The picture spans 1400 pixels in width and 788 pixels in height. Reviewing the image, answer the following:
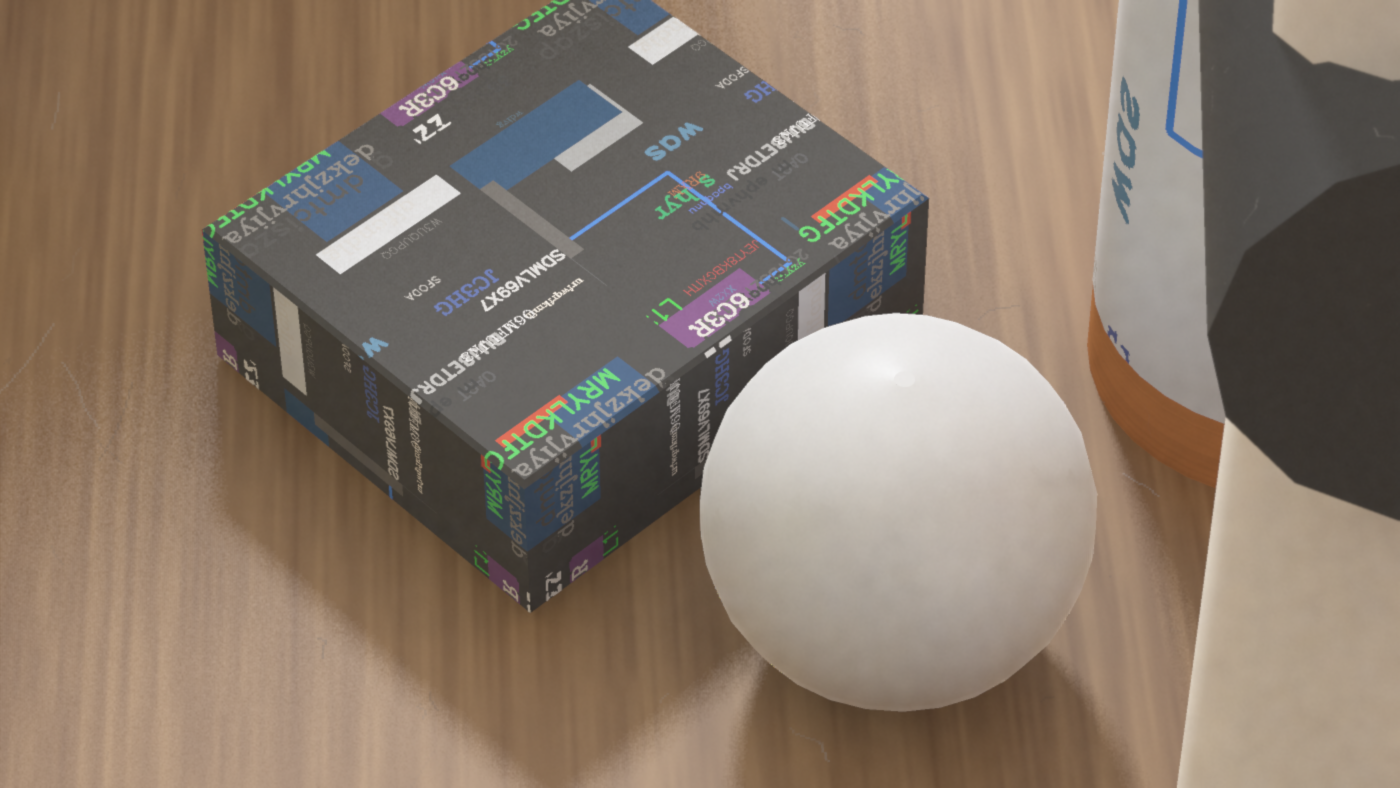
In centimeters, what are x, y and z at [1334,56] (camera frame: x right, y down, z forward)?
(6.0, -3.2, 41.3)

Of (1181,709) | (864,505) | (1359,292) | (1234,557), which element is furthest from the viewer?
(1181,709)

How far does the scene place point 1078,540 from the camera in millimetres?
612

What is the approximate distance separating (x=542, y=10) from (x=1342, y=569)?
0.861ft

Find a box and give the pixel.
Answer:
(556,280)

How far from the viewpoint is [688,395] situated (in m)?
0.647

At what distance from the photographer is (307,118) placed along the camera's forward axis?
72.0 centimetres

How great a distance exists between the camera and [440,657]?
0.645 m

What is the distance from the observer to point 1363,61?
41.0 cm

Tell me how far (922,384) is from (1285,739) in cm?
13.0

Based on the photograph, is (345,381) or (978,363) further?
(345,381)

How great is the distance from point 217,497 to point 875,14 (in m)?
0.148

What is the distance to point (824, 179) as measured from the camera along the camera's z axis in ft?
2.193

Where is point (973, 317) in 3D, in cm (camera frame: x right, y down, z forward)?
(4.3, -1.2, 69.0)

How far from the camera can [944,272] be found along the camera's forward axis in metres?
0.696

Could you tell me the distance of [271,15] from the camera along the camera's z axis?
0.736 m

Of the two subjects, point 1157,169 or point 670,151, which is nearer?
point 1157,169

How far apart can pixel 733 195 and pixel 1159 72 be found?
0.258 feet
